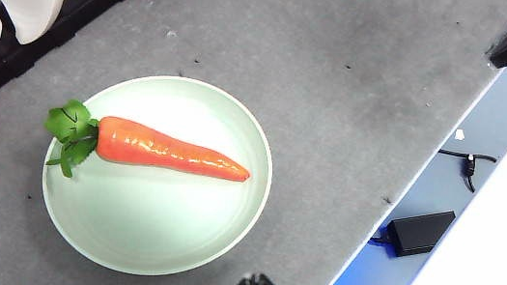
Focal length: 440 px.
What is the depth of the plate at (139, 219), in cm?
40.5
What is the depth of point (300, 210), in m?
0.409
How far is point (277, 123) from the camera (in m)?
0.448
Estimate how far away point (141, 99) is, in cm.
43.3
